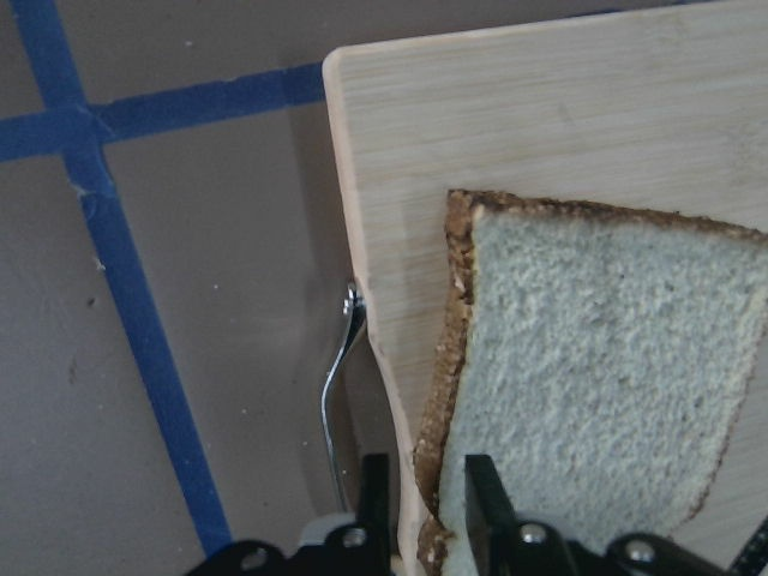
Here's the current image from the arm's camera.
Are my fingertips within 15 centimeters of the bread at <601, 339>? yes
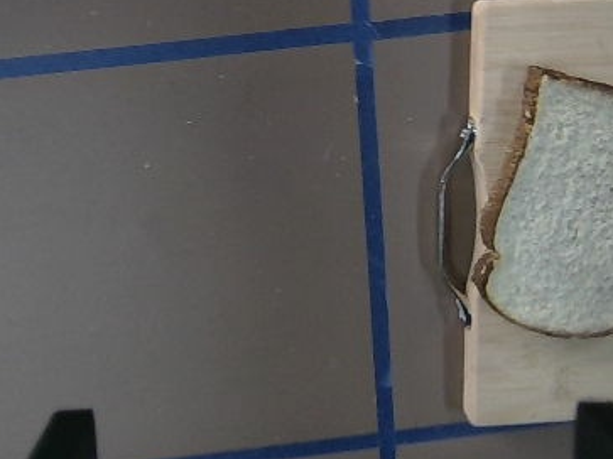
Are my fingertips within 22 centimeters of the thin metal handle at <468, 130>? no
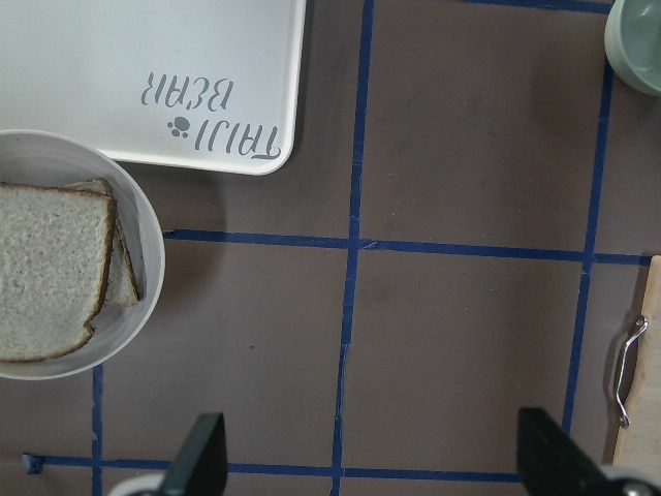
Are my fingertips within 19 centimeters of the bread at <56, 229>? no
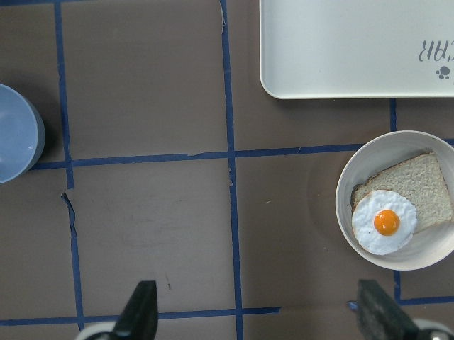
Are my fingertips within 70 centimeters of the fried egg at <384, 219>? yes
